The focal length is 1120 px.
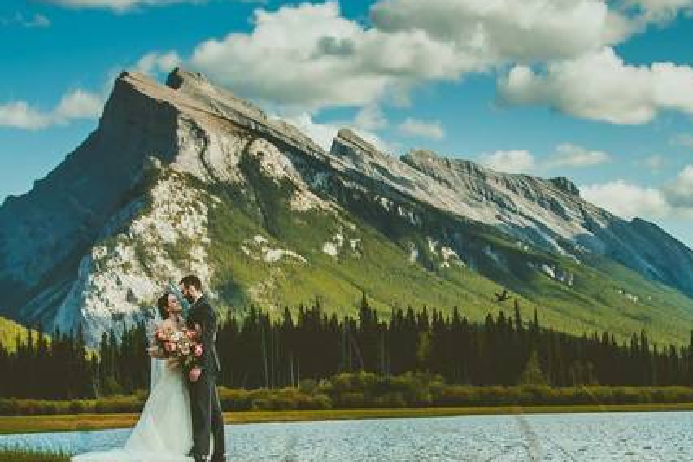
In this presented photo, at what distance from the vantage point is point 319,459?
4066cm

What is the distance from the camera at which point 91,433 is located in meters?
72.8

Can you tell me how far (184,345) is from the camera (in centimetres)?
2235

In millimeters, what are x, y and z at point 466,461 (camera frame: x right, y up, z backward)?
(3975, -7681, -36885)

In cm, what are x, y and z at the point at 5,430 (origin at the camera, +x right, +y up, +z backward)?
(-2155, -1267, -7074)

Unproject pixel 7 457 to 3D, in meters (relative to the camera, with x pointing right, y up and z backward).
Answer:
(-9.06, -6.09, -29.86)

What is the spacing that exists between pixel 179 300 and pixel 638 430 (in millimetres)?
42164

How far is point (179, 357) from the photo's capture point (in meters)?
22.6

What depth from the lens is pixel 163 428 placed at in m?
24.1

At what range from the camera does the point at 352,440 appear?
5429 cm

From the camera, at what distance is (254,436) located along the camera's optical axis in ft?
200

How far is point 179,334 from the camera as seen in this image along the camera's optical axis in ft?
73.4

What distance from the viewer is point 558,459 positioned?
120ft
